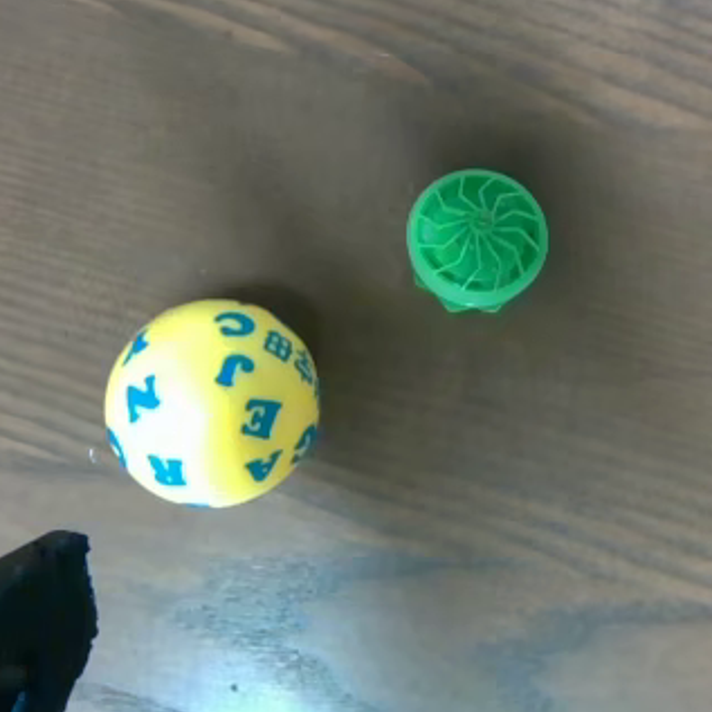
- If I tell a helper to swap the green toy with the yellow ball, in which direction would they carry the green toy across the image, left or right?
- Left
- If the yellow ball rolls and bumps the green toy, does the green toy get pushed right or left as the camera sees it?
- Right
